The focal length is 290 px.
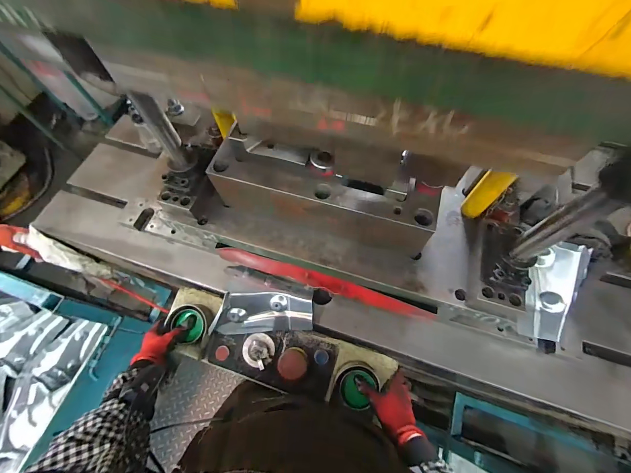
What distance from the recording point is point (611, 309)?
0.609 m

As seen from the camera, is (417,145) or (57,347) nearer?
(417,145)

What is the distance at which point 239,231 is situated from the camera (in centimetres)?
55.1

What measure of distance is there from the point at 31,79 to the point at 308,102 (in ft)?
9.063

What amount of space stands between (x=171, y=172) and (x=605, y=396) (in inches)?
35.74

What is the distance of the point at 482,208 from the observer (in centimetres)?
51.9

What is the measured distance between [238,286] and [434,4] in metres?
0.554

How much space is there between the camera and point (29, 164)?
208.2 cm

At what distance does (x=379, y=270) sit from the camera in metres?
0.514

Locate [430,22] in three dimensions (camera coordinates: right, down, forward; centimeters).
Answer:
(5.2, -9.8, 13.1)

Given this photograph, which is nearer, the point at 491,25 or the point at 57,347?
the point at 491,25

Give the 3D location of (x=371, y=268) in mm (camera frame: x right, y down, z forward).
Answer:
(101, 57, 517)

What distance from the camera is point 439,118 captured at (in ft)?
0.693

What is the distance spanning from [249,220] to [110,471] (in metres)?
0.384

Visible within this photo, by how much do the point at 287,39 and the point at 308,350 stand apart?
562 mm

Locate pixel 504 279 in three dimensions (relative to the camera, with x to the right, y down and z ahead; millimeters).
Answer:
(287, 65, 437)

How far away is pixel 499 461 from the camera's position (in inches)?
26.71

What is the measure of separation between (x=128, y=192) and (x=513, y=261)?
85.1 cm

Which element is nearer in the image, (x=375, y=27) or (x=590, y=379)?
(x=375, y=27)

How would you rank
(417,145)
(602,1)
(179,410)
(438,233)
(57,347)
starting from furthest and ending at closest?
(179,410)
(57,347)
(438,233)
(417,145)
(602,1)

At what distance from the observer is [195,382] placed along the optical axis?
125.0cm

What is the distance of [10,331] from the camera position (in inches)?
39.01

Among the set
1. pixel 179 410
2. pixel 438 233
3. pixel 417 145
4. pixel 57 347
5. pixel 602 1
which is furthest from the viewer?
pixel 179 410
